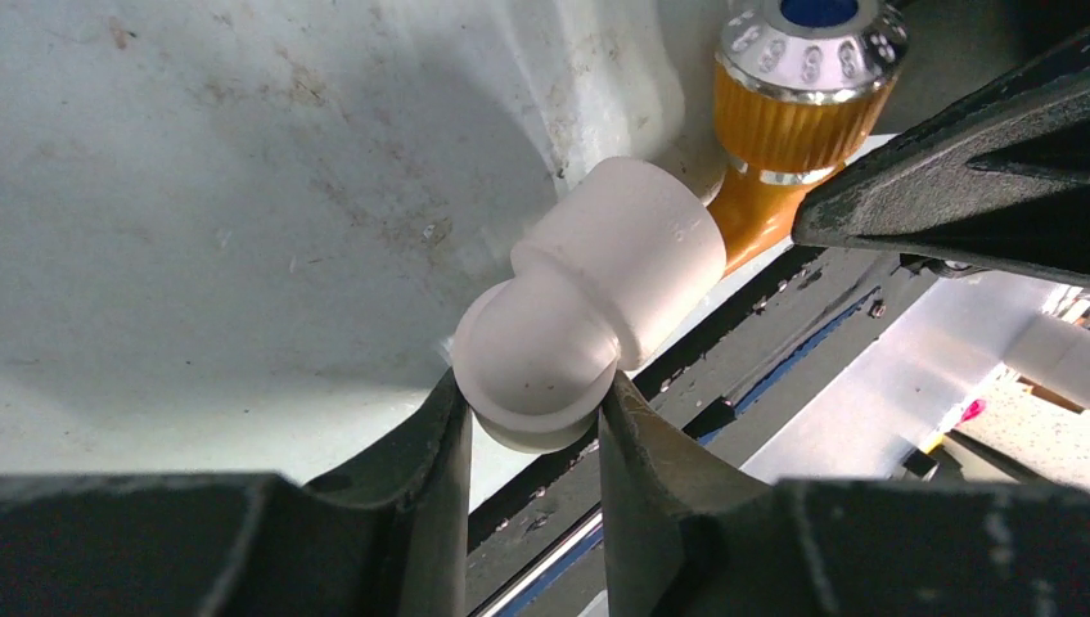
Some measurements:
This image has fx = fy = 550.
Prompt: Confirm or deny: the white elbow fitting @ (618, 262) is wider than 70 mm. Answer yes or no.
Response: No

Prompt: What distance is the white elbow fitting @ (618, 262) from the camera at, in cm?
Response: 10.2

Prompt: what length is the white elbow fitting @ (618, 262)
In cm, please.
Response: 6.0

